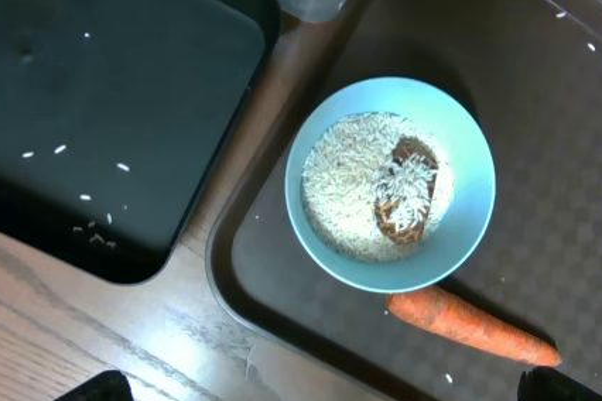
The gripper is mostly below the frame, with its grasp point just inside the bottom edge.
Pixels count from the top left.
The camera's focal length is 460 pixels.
fingertips to the carrot located at 428,308, forward component along the tool axis only?
approximately 6 in

Before grasping the light-blue bowl located at 403,96, what lateral and vertical alignment move is needed?
right 2 in, then up 1 in

how far till the fingertips are even with the light-blue bowl located at 403,96
approximately 8 in

